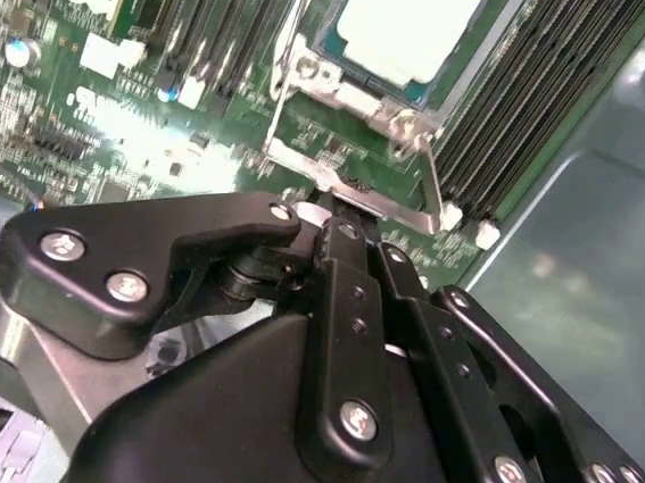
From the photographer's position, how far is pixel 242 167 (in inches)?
7.52

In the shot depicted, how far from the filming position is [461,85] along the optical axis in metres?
0.180

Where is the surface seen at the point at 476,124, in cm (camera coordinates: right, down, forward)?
(6.4, -4.9, 18.8)

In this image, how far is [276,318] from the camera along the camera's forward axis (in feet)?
0.280

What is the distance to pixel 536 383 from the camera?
10.0 centimetres

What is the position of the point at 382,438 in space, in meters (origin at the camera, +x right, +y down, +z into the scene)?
(0.008, 0.027, 0.063)

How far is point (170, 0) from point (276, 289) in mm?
114

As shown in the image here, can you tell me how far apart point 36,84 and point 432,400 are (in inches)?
7.12

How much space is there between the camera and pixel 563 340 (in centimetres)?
16.1

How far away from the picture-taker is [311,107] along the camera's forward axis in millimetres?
182

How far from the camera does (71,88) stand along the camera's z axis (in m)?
0.171

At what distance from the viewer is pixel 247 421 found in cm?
6.3

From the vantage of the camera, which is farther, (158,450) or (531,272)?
(531,272)

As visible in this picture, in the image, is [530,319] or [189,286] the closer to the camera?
[189,286]

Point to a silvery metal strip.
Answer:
(312, 168)

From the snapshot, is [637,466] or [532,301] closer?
[637,466]

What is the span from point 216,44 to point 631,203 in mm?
160

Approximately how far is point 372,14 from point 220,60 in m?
0.059
